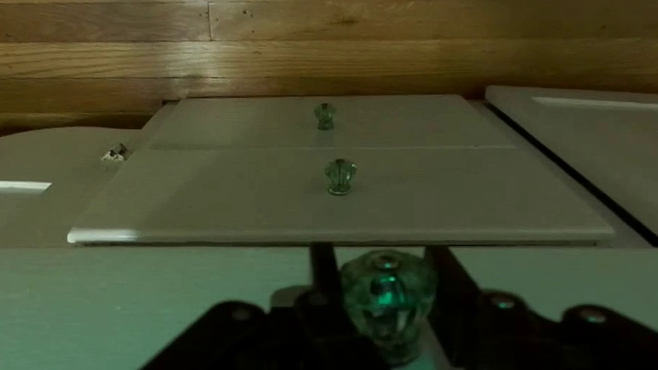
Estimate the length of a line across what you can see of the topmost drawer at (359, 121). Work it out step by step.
Actual size ≈ 44.6 cm
Opposite edges: (161, 124), (486, 120)
Apparent size = √((486 - 161)² + (124 - 120)²) = 325 px
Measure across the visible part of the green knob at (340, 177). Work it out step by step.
Actual size ≈ 3.4 cm
Opposite edges: (340, 158), (340, 194)
Apparent size = 194 - 158 = 36 px
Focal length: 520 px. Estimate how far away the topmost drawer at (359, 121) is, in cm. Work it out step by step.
Depth = focal length × actual size / apparent size = 520 × 44.6 / 325 = 71.4 cm
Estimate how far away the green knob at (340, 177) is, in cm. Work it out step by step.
Depth = focal length × actual size / apparent size = 520 × 3.4 / 36 = 49.1 cm
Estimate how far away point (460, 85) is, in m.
0.858
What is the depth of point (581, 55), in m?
0.831
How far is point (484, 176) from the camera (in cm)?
52.7
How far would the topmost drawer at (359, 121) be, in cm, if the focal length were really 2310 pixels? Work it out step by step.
Depth = focal length × actual size / apparent size = 2310 × 44.6 / 325 = 317.0 cm
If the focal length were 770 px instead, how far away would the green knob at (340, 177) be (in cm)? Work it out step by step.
Depth = focal length × actual size / apparent size = 770 × 3.4 / 36 = 72.7 cm
